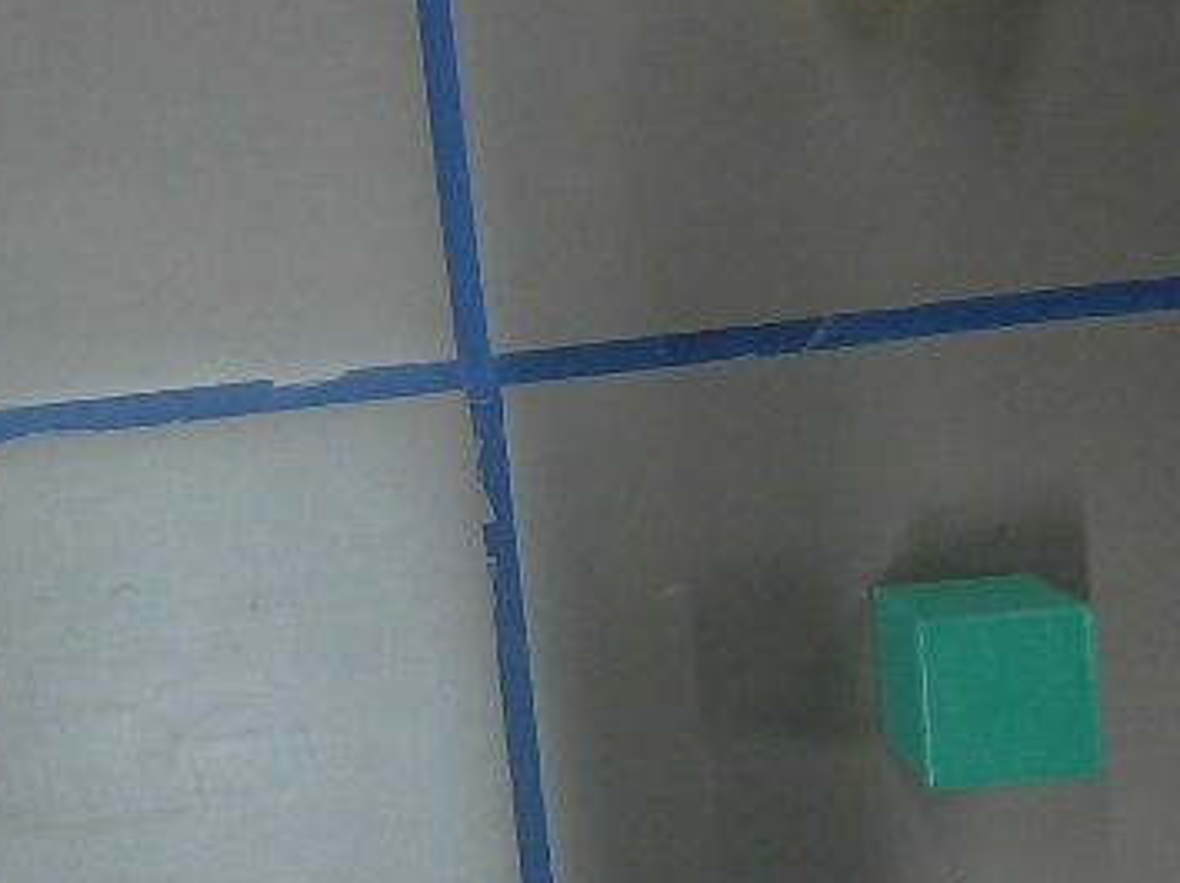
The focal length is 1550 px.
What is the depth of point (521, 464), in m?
0.471
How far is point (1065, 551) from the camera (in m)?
0.472
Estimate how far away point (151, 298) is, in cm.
46.6
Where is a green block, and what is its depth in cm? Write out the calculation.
Pixel: (985, 658)
Endpoints: (883, 690), (1095, 673)
Size in pixels = sqrt((1095 - 883)**2 + (690 - 673)**2) = 213 px
Physical size ~ 6.0 cm
Distance from the camera = focal length * physical size / size in pixels = 1550 * 6.0 / 213 = 43.7 cm
